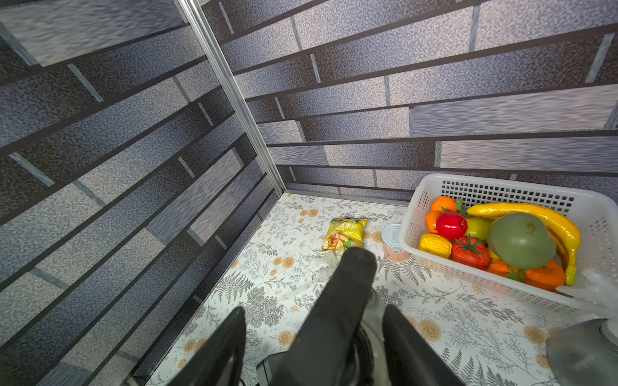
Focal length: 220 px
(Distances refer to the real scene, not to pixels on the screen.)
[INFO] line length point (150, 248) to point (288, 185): 55.4 centimeters.
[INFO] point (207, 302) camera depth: 67.4 centimeters.
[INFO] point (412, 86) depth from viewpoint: 52.5 centimeters.
